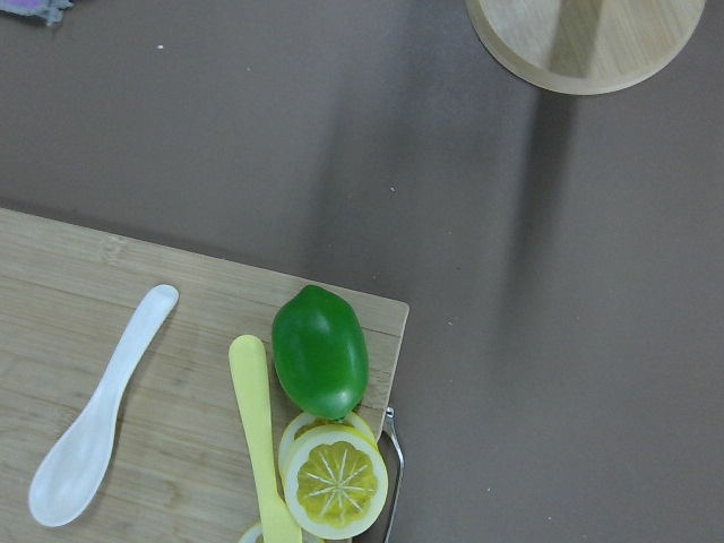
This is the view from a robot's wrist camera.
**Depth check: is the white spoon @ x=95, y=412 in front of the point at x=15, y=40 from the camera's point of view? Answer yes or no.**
yes

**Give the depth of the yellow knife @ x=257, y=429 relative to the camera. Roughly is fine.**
approx. 12 inches

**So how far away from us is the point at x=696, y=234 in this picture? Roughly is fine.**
approx. 12 inches

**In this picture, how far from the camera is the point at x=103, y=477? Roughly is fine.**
approx. 12 inches

